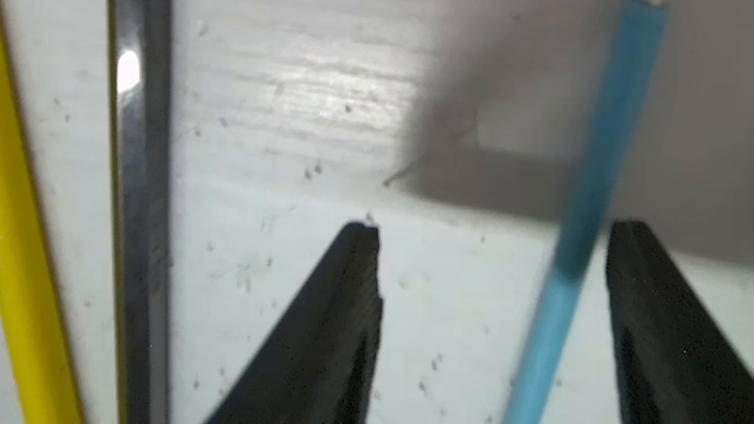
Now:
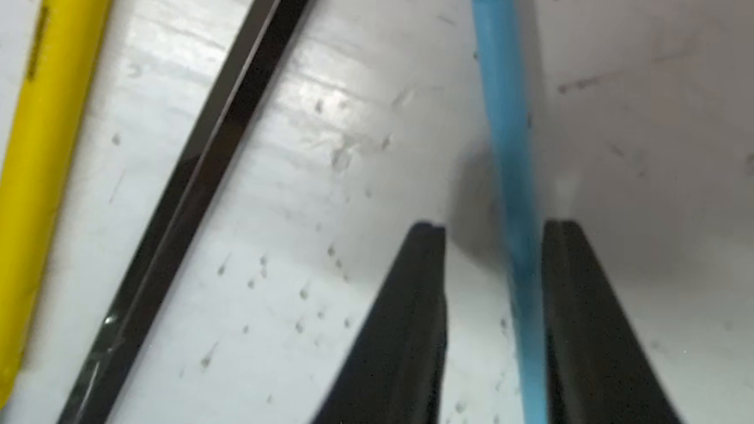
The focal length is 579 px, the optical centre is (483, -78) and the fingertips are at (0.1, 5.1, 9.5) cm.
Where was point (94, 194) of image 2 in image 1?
[90, 347]
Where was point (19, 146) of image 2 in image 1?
[14, 330]
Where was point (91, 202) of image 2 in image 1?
[91, 354]
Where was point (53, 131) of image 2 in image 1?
[32, 315]
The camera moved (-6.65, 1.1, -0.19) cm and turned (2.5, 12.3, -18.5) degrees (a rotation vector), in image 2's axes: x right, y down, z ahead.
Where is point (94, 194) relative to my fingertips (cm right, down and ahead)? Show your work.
Match in image 1: (90, 347)
Lens distortion: small
Without the rotation = (90, 347) rotated by (-2.5, -12.3, 18.5) degrees = (-310, 282)
Disparity in x = -310 - 94 = -404 px
Pixels from centre = -310 - 483 = -793 px
Depth = (focal length · move right - pixels from centre · move ahead) / disparity = (579 · (-6.65) - (-793) · (-0.19)) / (-404) = (-3850.35 - 150.67) / (-404) = -4001.02 / (-404) = 9.9 cm
Right of the camera ≈ -6.7 cm
Down from the camera ≈ 4.3 cm
Offset = (right, down, depth) - fingertips = (-6.7, 4.3, 9.9) - (0.1, 5.1, 9.5) = (-6.8, -0.8, 0.4) cm
Would the fingertips close on that exact spot? no
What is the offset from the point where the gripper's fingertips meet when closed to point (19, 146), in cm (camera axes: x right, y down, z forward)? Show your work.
Match in image 1: (14, 330)
Lens distortion: small
Without the rotation = (14, 330) rotated by (-2.5, -12.3, 18.5) degrees = (-421, 241)
Disparity in x = -421 - 19 = -440 px
Pixels from centre = -421 - 483 = -904 px
Depth = (focal length · move right - pixels from centre · move ahead) / disparity = (579 · (-6.65) - (-904) · (-0.19)) / (-440) = (-3850.35 - 171.76) / (-440) = -4022.11 / (-440) = 9.1 cm
Right of the camera ≈ -7.4 cm
Down from the camera ≈ 3.3 cm
Offset = (right, down, depth) - fingertips = (-7.4, 3.3, 9.1) - (0.1, 5.1, 9.5) = (-7.5, -1.8, -0.4) cm
Would the fingertips close on that exact spot? no
